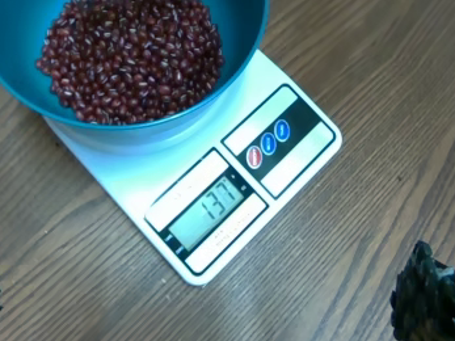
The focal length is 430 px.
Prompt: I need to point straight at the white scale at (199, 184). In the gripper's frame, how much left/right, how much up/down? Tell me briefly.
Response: Move 2 mm to the left and 92 mm down.

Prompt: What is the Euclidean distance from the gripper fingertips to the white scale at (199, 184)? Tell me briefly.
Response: 196 mm from the fingertips.

